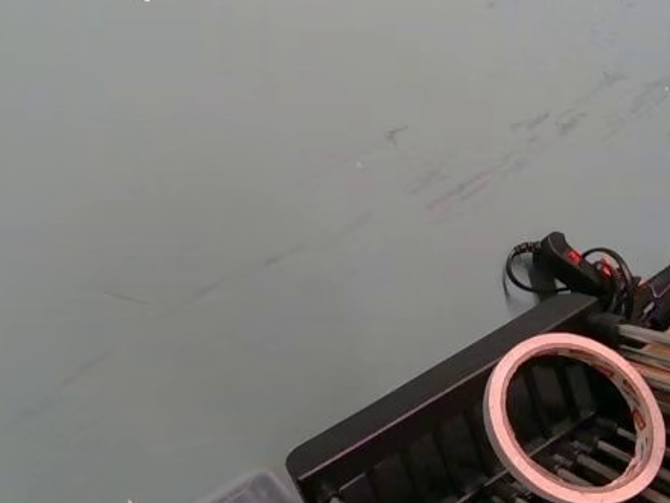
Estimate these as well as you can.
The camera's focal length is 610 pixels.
Which has the larger distance to the camera, pixel [172, 57] or pixel [311, 198]?
a: pixel [311, 198]
b: pixel [172, 57]
Answer: a
From the camera, how far is pixel [29, 348]?
a: 38.2 centimeters
b: 18.1 centimeters
c: 80.9 centimeters
Answer: a
Tell me the distance from the camera to pixel [638, 212].
a: 57.5 centimeters
b: 109.5 centimeters
Answer: a
Camera distance of pixel [154, 281]?
a: 20.1 centimeters
b: 81.2 centimeters
c: 10.0 centimeters
d: 40.4 centimeters
Answer: d
distance from pixel [122, 269] to pixel [311, 198]?
a: 6.6 centimeters
b: 13.9 centimeters
Answer: b
